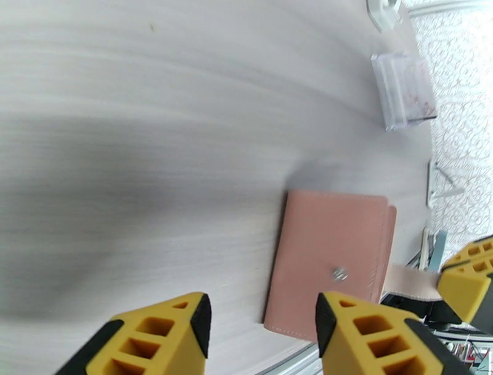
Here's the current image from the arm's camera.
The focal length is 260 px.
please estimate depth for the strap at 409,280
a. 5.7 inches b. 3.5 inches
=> a
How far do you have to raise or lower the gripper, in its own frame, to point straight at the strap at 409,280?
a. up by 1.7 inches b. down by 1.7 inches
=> b
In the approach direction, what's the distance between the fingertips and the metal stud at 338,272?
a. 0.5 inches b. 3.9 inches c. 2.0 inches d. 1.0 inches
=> c
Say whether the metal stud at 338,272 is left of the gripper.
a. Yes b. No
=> b
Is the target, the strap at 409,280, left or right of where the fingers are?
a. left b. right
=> b
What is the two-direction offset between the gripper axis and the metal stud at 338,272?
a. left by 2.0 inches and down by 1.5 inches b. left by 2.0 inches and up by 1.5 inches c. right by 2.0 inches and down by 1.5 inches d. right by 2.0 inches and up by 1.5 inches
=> c
